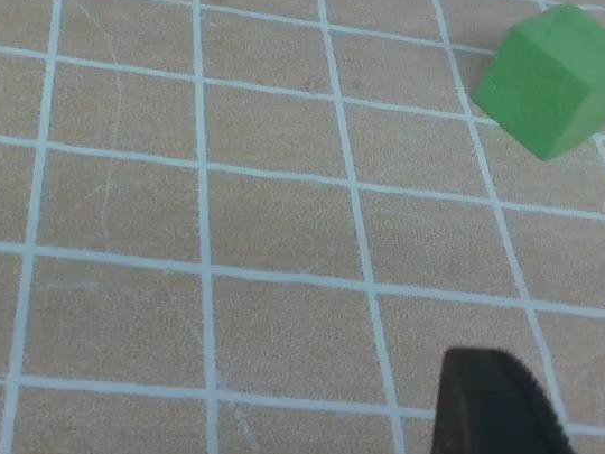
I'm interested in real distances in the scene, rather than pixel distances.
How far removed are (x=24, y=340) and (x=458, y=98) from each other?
0.581 feet

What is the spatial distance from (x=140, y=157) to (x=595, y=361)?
0.133 meters

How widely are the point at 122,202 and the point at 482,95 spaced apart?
13.5cm

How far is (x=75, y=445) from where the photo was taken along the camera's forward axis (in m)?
0.214

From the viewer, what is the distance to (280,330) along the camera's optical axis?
0.252 meters

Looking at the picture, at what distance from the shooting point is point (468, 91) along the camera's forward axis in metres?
0.347

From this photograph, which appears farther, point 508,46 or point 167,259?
point 508,46

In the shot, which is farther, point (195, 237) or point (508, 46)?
point (508, 46)

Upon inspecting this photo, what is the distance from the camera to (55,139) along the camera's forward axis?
27.4 cm

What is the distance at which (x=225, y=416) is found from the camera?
0.230 m

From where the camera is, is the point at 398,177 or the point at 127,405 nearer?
the point at 127,405

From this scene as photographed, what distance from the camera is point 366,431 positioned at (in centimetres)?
24.0

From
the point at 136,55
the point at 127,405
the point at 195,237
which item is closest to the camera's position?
the point at 127,405

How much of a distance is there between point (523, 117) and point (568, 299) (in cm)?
6.8

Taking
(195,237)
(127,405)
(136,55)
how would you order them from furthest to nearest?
(136,55)
(195,237)
(127,405)

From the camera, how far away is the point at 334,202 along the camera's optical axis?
29.0cm

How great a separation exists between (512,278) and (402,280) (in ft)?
0.112

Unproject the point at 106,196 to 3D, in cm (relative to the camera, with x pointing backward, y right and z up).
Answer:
(-26.5, -5.2, 0.8)

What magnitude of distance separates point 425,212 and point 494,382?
19.3 centimetres

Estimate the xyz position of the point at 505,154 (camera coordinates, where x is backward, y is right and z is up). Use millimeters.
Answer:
(-328, 64, 23)

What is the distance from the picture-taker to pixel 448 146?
1.059ft

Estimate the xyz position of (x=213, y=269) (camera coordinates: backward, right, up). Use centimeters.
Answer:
(-25.9, -2.3, -1.1)

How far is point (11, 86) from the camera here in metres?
0.283
